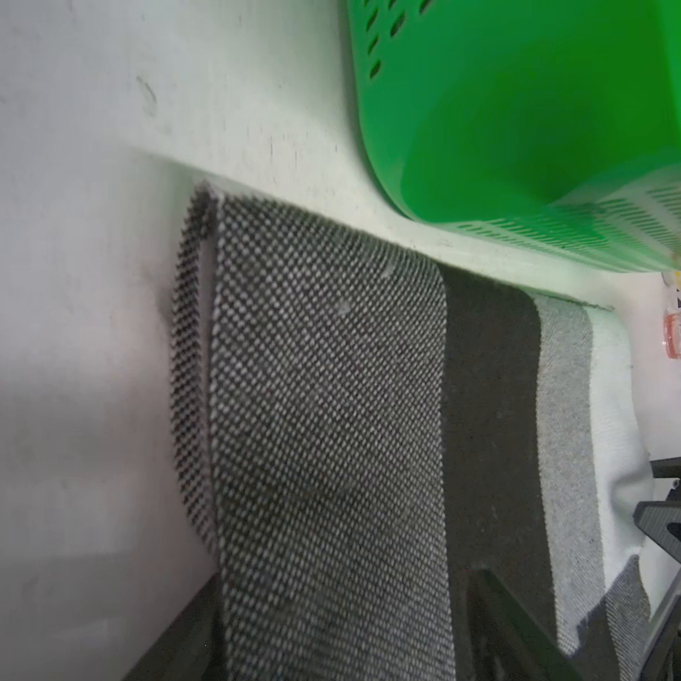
**how far ahead along the gripper direction is the green basket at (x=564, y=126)
I need it in m. Digits only.**
0.046

**Tell me the sideways offset of the green basket relative to the end effector. I need it in m. Digits only. Positive means right.**
+0.061

